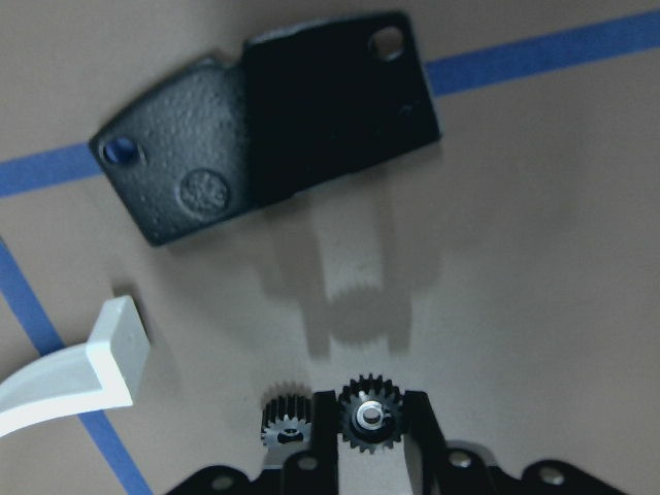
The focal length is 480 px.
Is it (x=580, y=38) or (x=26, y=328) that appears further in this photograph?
(x=26, y=328)

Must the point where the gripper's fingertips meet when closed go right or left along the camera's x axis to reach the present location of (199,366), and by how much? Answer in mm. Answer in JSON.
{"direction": "left", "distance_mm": 60}

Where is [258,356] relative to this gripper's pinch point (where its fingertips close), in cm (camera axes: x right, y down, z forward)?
(-3.9, -2.0, 0.9)

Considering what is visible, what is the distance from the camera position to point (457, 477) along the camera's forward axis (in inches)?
4.18

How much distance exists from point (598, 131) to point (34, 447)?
8.87 inches

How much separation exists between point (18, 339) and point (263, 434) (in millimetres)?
89

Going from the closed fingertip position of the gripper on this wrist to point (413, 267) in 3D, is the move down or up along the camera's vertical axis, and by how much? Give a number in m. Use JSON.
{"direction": "up", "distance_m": 0.051}

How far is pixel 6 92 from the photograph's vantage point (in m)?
0.126

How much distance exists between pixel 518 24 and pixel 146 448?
19.2 centimetres

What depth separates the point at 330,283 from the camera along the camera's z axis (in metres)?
0.158

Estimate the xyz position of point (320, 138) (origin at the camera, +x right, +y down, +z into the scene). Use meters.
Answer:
(-0.003, -0.029, 0.126)

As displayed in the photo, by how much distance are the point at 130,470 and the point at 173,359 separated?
60 mm

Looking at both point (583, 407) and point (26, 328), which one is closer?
point (26, 328)

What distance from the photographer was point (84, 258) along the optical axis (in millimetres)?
148

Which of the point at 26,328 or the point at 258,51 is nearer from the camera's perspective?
the point at 258,51

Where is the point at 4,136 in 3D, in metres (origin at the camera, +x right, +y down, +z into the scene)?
(-0.090, -0.031, 0.131)

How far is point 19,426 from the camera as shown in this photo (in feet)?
0.474

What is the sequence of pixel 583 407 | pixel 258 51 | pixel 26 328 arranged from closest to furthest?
1. pixel 258 51
2. pixel 26 328
3. pixel 583 407

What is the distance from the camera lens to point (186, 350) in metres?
0.166

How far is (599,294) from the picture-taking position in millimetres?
166

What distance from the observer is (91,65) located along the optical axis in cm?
12.4

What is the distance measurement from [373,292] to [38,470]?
0.151 meters

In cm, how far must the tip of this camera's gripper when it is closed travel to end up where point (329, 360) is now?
2.5

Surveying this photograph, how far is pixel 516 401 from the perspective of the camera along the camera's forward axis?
7.33 inches

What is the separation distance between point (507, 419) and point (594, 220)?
86mm

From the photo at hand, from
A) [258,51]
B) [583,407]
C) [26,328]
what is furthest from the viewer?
[583,407]

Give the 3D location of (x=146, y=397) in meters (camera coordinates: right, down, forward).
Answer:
(-0.068, 0.054, 0.174)
